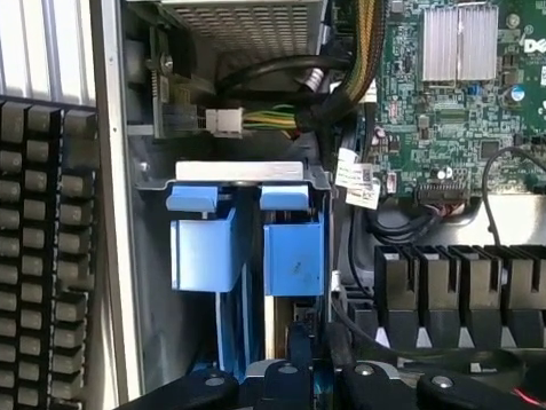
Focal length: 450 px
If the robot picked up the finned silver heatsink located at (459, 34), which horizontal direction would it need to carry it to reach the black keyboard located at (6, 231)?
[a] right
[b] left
[b] left
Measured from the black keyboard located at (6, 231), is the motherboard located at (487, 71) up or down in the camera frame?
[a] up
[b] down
[a] up
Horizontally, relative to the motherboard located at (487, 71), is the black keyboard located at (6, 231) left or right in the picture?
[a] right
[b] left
[b] left
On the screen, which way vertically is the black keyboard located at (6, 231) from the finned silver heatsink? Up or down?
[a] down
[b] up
[a] down
